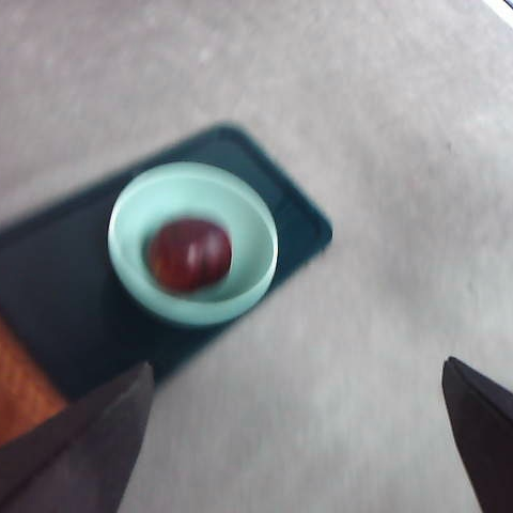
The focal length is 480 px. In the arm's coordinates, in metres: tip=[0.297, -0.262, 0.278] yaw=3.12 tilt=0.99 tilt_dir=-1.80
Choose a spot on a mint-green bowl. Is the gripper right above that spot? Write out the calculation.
Mint-green bowl: at (171, 191)
Where the gripper would land: (189, 509)
Error right in the image ≈ -0.049 m
Error up in the image ≈ 0.214 m
Image right, in the arm's axes = (cos(yaw), sin(yaw)) = (cos(3.12), sin(3.12)) = (-1.000, 0.022)
Image up, in the arm's axes = (-sin(yaw), cos(yaw)) = (-0.022, -1.000)
Move = error right × image right + error up × image up = -0.049 × (-1.000, 0.022) + 0.214 × (-0.022, -1.000) = (0.044, -0.215) m
New position = tip + move = (0.297, -0.262) + (0.044, -0.215) = (0.341, -0.477) m
Length of the move = √(0.044² + (-0.215)²) = 0.219 m
Lined up (within 0.02 m)? 0.219 ≥ 0.02, so no
